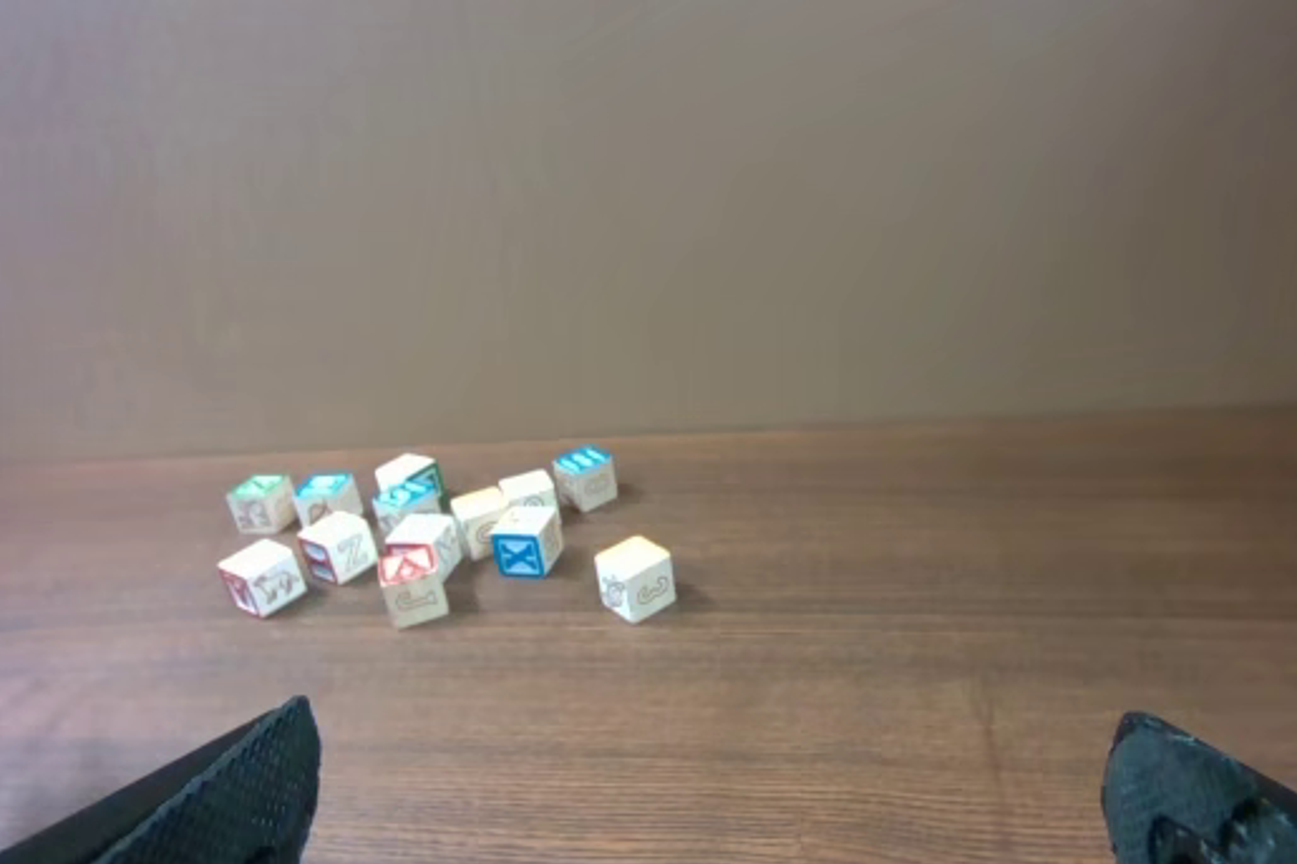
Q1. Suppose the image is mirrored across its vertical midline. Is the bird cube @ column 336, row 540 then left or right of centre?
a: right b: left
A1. a

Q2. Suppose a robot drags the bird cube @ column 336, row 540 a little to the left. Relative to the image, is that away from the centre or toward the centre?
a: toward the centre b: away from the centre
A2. b

